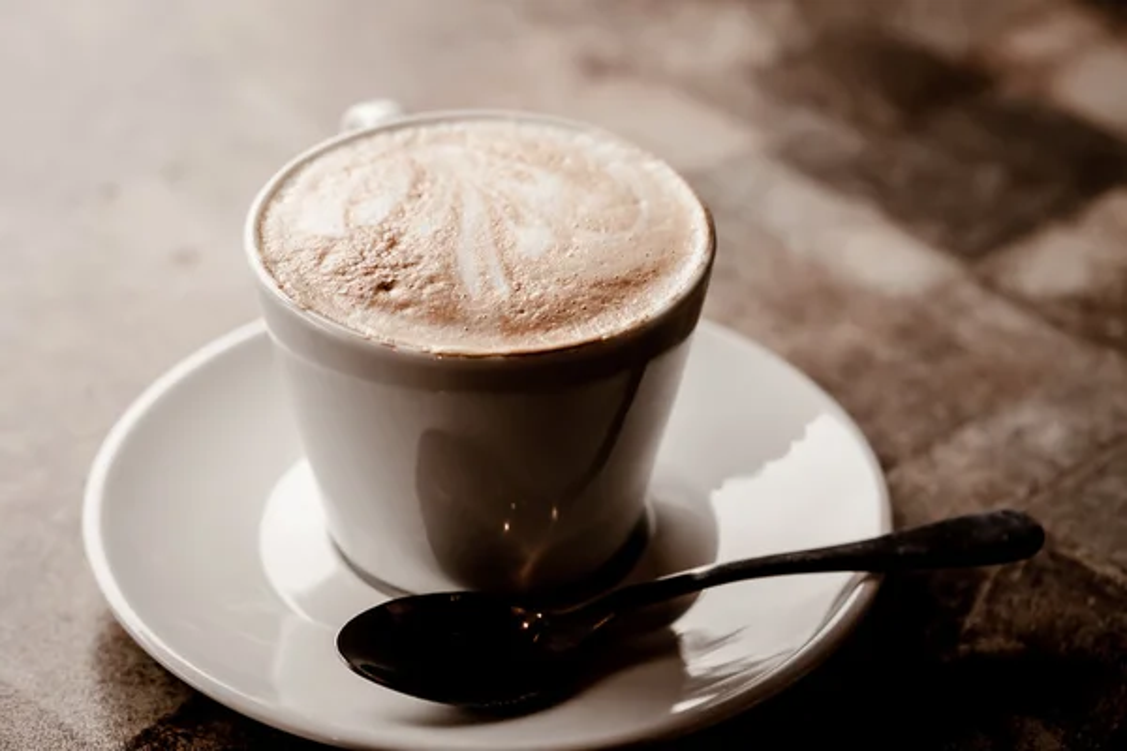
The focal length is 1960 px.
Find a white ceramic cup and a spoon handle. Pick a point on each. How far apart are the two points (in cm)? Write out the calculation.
White ceramic cup: pixel (476, 432), depth ≈ 36.2 cm
Spoon handle: pixel (866, 556), depth ≈ 37.5 cm
Difference in the image plane ≈ 7.8 cm
Depth difference = 37.5 - 36.2 = 1.3 cm
Straight-line distance = sqrt(difference in the image plane^2 + depth difference^2) = sqrt(7.8^2 + 1.3^2) = 7.9 cm
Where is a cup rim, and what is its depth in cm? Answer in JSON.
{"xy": [453, 353], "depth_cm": 34.9}
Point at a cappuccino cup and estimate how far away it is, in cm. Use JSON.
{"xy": [479, 340], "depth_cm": 35.5}
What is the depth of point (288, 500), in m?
0.417
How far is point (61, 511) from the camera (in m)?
0.422
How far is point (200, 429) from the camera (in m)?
0.420
